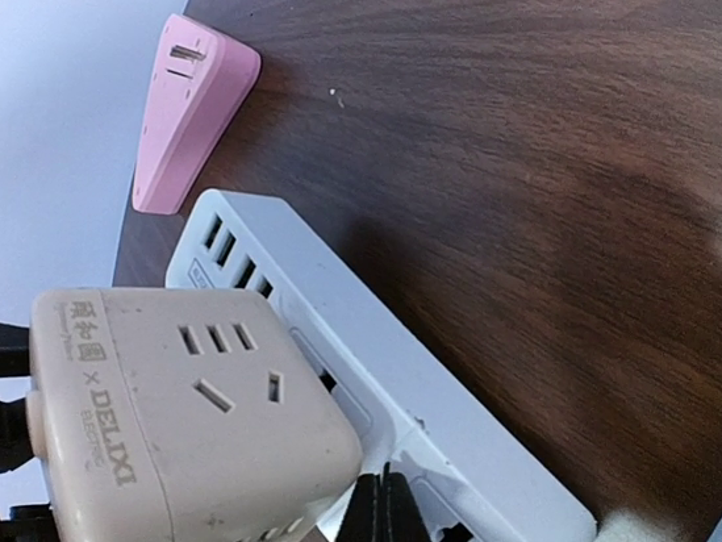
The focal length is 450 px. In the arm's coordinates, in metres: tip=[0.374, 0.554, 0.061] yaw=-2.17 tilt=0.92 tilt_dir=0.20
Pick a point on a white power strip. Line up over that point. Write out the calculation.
White power strip: at (480, 487)
Spot straight below the gripper: (379, 494)
Error right in the picture ≈ 0.023 m
Error up in the picture ≈ 0.005 m
Picture right, in the arm's axes = (cos(yaw), sin(yaw)) = (cos(-2.17), sin(-2.17)) = (-0.564, -0.826)
Picture up, in the arm's axes = (-sin(yaw), cos(yaw)) = (0.826, -0.564)
Move = error right · picture right + error up · picture up = 0.023 · (-0.564, -0.826) + 0.005 · (0.826, -0.564) = (-0.009, -0.022) m
Goal = tip + move = (0.374, 0.554) + (-0.009, -0.022) = (0.365, 0.532) m
Length of the move = √((-0.009)² + (-0.022)²) = 0.024 m
Lined up before moving (within 0.02 m)? 0.024 ≥ 0.02, so no
